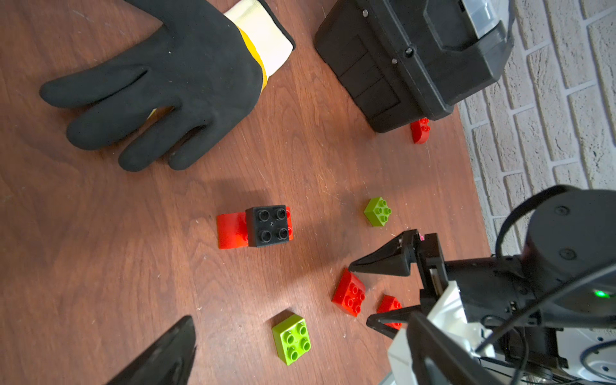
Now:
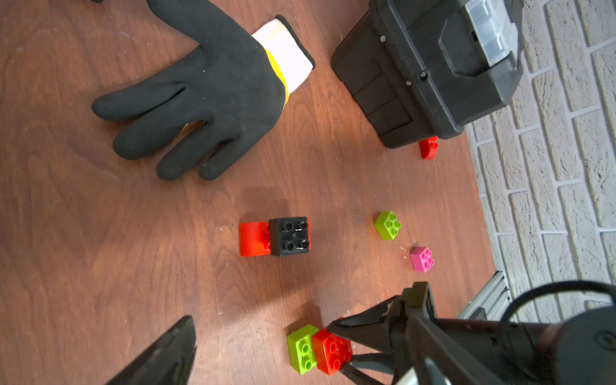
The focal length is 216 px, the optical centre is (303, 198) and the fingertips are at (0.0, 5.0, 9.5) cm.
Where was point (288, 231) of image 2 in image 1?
[265, 221]
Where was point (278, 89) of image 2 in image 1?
[254, 72]
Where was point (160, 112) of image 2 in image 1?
[120, 97]
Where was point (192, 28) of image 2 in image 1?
[154, 6]
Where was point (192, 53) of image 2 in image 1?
[155, 33]
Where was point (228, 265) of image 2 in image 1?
[206, 258]
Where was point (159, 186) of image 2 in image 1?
[125, 178]
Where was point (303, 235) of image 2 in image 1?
[281, 224]
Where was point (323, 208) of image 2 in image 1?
[308, 197]
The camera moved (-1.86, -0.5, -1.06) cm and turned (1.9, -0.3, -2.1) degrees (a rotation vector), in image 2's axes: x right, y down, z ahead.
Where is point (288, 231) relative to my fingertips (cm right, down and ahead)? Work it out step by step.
Same point in image 1: (265, 221)
Lens distortion: small
Corrected for the turn = (265, 221) rotated by (-1.9, 0.3, 2.1) degrees = (265, 227)
Parallax in x = 265 - 288 = -23 px
Pixels from centre = 265 - 303 = -38 px
Depth = (focal length * move right - pixels from centre * move ahead) / parallax = (216 * (-1.86) - (-38) * (-1.06)) / (-23) = (-401.76 - 40.28) / (-23) = -442.04 / (-23) = 19.2 cm
Right of the camera = (x - centre x) * depth / focal length = (288 - 303) * 19.2 / 216 = -1.3 cm
Down from the camera = (y - centre y) * depth / focal length = (231 - 198) * 19.2 / 216 = 2.9 cm
Offset = (right, down, depth) - fingertips = (-1.3, 2.9, 19.2) - (0.0, 5.0, 9.5) = (-1.3, -2.1, 9.7) cm
Would the fingertips close on that exact spot? no
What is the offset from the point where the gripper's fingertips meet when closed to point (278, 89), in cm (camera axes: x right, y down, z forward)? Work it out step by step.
Same point in image 1: (254, 72)
Lens distortion: small
Corrected for the turn = (254, 72) rotated by (-1.9, 0.3, 2.1) degrees = (261, 80)
Parallax in x = 261 - 278 = -17 px
Pixels from centre = 261 - 303 = -42 px
Depth = (focal length * move right - pixels from centre * move ahead) / parallax = (216 * (-1.86) - (-42) * (-1.06)) / (-17) = (-401.76 - 44.52) / (-17) = -446.28 / (-17) = 26.3 cm
Right of the camera: about -3.1 cm
Down from the camera: about -12.3 cm
Offset = (right, down, depth) - fingertips = (-3.1, -12.3, 26.3) - (0.0, 5.0, 9.5) = (-3.1, -17.3, 16.8) cm
Would the fingertips close on that exact spot? no
